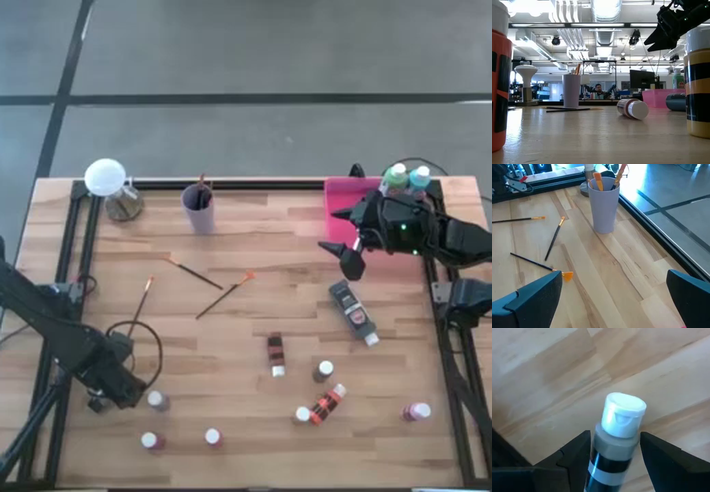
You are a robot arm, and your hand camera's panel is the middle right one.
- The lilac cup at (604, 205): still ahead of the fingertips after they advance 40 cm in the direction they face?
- no
